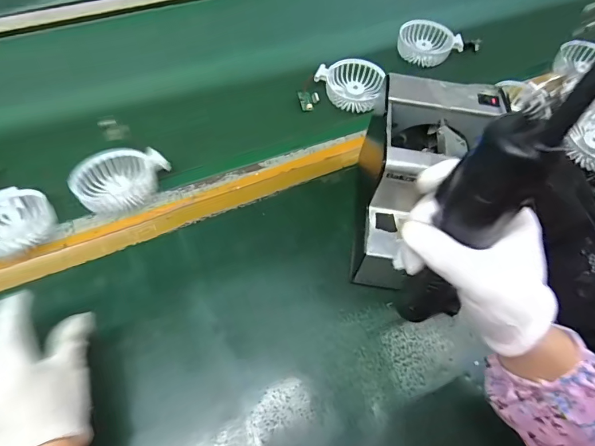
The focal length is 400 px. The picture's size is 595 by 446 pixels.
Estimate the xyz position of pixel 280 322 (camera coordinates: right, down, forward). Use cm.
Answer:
(-1.7, 10.3, 41.9)

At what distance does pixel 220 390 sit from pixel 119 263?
0.181 metres

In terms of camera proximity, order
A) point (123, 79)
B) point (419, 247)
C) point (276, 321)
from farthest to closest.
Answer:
point (123, 79), point (276, 321), point (419, 247)

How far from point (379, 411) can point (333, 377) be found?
0.053 meters

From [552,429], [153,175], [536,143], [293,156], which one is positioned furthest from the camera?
[293,156]

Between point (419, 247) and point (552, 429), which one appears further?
point (552, 429)

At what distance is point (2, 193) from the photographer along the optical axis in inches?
18.54

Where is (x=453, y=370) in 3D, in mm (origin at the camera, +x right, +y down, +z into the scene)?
(160, 152, 412)

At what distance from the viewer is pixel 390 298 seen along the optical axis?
436mm

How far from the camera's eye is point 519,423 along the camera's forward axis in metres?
0.302

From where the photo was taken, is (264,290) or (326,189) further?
(326,189)

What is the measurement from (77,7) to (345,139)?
1.706 ft

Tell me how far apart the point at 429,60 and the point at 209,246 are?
45.9 centimetres

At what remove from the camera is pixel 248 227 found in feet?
1.547

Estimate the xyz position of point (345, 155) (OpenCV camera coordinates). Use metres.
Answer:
(0.065, -0.091, 0.541)

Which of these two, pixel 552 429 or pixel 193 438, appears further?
pixel 193 438

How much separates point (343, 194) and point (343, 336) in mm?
184

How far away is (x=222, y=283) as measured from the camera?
438 mm

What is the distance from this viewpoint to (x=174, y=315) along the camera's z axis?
1.397ft

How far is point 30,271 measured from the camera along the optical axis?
0.434 meters

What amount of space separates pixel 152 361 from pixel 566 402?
13.81 inches

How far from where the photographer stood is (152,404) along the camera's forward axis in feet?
1.251

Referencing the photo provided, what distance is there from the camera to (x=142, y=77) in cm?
74.1
